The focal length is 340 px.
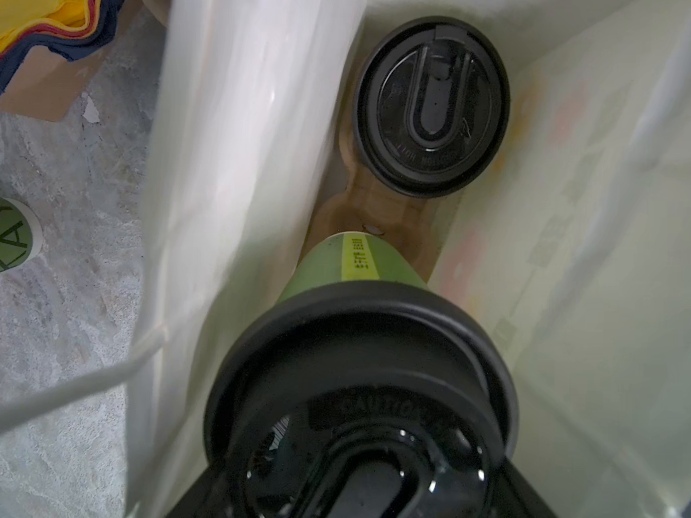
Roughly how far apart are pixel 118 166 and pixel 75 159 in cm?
4.2

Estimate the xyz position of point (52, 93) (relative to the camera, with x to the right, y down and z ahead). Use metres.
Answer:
(-0.245, -0.130, 0.294)

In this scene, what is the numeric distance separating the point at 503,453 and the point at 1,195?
0.479 meters

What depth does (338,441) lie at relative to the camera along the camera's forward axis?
2.74 inches

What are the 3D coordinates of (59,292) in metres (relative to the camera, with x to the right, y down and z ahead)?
(-0.302, 0.033, 0.367)

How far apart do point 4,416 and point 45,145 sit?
0.302 m

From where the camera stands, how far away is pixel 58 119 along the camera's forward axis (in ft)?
1.061

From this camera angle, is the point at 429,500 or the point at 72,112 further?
the point at 72,112

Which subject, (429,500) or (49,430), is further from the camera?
(49,430)

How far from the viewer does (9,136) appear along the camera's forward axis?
0.337m

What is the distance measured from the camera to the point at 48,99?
0.296m

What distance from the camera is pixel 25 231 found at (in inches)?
13.09

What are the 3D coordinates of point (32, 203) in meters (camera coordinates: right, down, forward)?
(-0.312, -0.051, 0.348)

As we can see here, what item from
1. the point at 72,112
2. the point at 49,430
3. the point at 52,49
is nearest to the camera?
the point at 52,49

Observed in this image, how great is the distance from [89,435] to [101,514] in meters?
0.110

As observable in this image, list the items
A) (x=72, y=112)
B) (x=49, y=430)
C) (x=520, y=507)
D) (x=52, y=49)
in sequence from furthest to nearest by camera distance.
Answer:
1. (x=49, y=430)
2. (x=72, y=112)
3. (x=52, y=49)
4. (x=520, y=507)

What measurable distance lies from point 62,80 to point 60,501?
46.1cm

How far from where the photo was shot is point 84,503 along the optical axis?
42.3 cm

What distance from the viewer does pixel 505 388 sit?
0.081 meters

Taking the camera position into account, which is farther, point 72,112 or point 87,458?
point 87,458

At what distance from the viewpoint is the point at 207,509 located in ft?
0.230

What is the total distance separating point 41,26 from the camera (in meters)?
0.257
